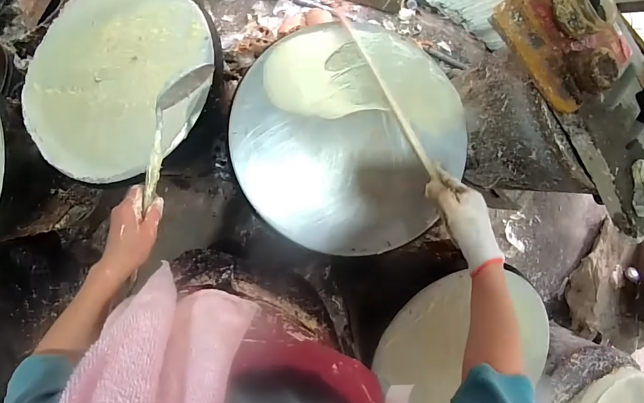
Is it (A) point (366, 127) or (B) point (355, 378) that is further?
(A) point (366, 127)

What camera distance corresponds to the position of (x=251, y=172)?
1.969 feet

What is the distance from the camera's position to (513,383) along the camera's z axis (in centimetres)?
36.8

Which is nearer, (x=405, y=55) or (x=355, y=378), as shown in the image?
(x=355, y=378)

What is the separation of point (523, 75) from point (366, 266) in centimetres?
51.1

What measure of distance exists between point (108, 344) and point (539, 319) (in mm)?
713

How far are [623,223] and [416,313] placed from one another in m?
0.437

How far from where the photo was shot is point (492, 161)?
81.6 cm

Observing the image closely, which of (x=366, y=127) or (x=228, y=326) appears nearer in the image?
(x=228, y=326)

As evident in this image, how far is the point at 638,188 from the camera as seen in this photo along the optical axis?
1.686ft

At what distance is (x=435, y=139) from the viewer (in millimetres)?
597

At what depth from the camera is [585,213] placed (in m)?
1.456

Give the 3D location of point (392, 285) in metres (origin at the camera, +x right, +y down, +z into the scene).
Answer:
(0.151, 0.176, 0.798)

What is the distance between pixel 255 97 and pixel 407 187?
28.3 cm

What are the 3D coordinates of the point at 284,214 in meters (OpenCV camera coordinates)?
(-0.059, 0.020, 0.604)

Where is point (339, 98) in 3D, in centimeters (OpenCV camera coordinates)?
(2.9, -16.2, 59.4)

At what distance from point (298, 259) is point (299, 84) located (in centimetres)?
82.9

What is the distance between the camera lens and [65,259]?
1.015m

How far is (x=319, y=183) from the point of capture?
60.5 cm

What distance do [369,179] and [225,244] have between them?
0.866m

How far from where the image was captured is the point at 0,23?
2.033 ft
